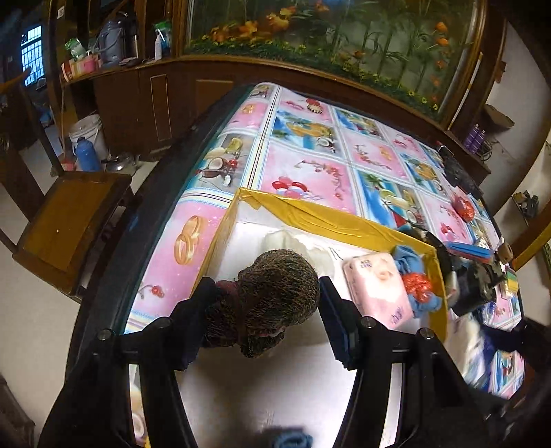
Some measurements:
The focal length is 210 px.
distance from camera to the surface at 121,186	54.4 cm
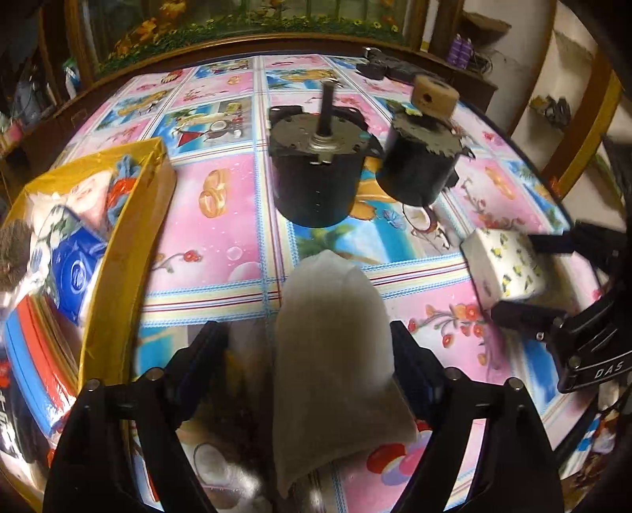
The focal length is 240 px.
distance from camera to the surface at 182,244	14.3 cm
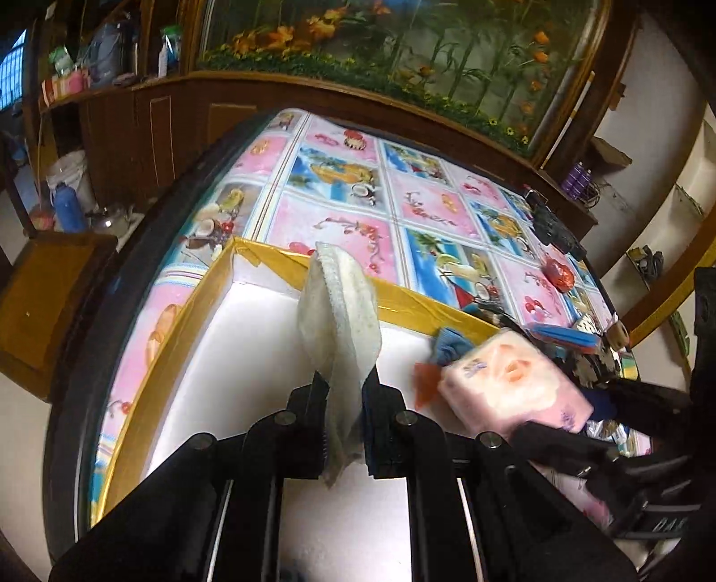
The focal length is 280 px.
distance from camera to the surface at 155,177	104.0 cm
